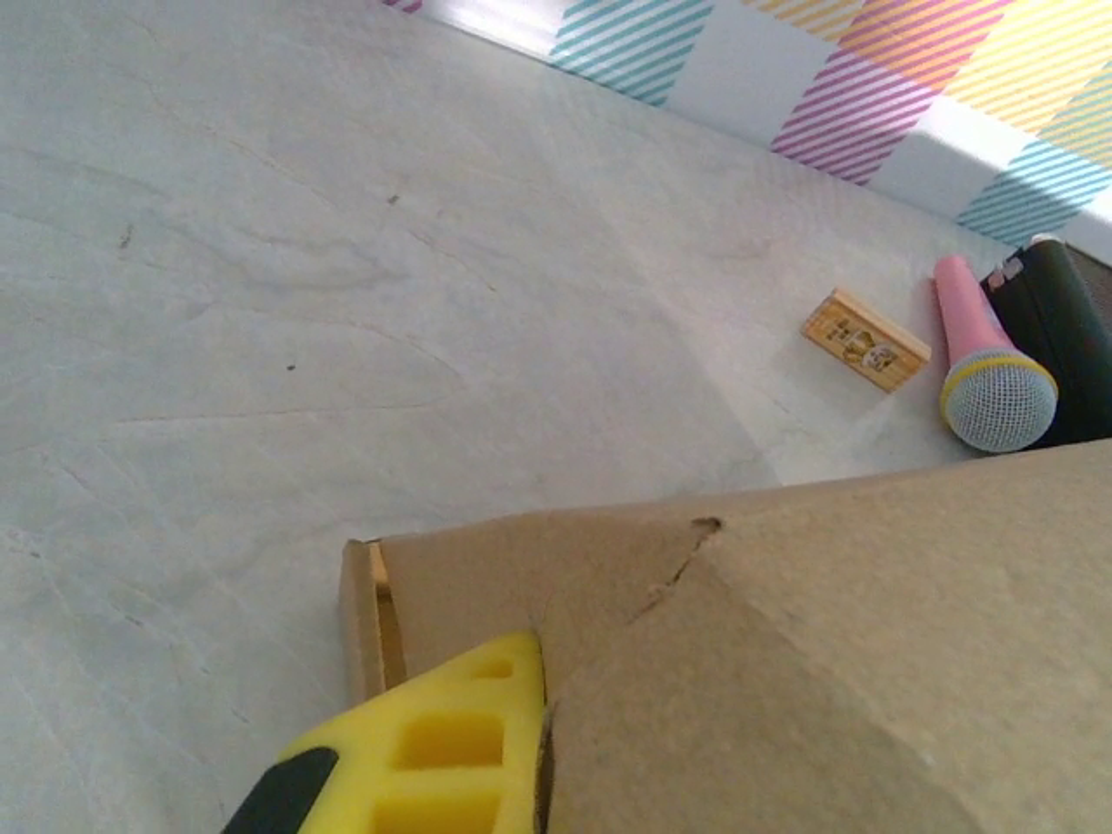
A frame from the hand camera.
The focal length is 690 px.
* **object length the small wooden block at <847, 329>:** 2.4 inches.
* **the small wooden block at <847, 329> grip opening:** 1.2 inches.
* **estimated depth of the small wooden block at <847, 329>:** 14.2 inches.
